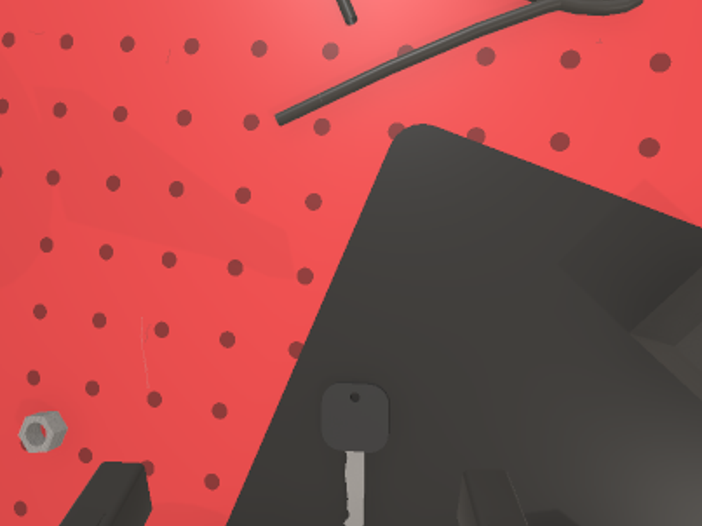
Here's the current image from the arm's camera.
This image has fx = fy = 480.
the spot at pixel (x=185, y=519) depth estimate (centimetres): 20.6
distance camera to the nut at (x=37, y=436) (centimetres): 21.7
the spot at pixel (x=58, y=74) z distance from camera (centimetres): 22.4
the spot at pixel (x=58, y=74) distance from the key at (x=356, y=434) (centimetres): 20.9
